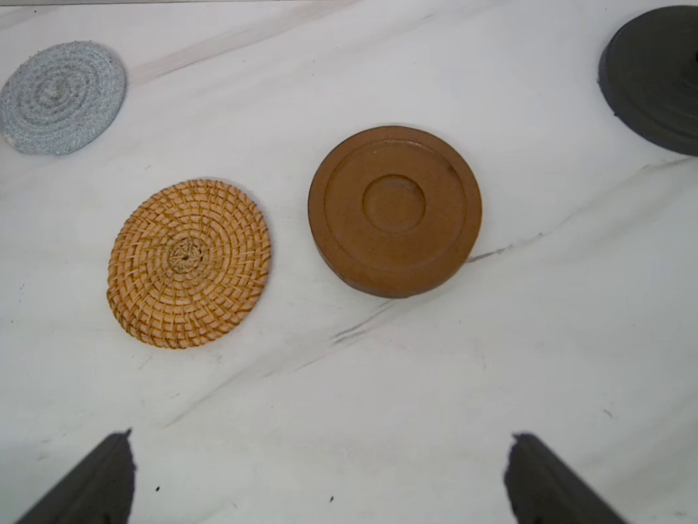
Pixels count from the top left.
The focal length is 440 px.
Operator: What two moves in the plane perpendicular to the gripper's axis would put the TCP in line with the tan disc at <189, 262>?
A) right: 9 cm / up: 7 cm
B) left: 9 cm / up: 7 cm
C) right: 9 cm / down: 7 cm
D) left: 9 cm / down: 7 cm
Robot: D)
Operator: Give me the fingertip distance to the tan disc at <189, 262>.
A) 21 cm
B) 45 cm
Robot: A)
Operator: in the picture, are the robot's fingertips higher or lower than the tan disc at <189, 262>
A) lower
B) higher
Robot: A)
